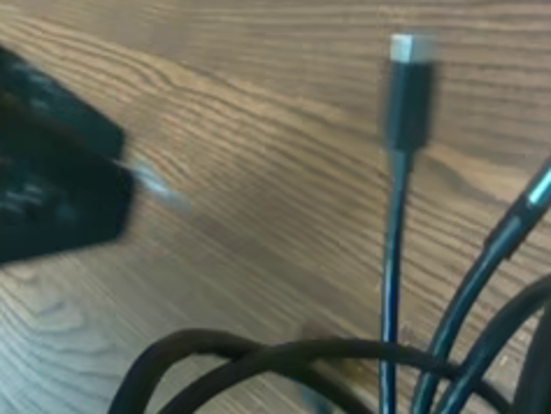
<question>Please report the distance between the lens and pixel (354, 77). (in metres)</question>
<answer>0.37 metres.</answer>
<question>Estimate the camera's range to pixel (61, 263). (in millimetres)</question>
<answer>470 millimetres.</answer>
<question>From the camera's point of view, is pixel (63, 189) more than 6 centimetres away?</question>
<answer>Yes.</answer>
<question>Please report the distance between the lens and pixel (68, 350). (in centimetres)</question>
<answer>44 centimetres.</answer>
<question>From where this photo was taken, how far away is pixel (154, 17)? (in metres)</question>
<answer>0.48 metres.</answer>
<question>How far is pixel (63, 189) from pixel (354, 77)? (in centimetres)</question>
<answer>24 centimetres.</answer>
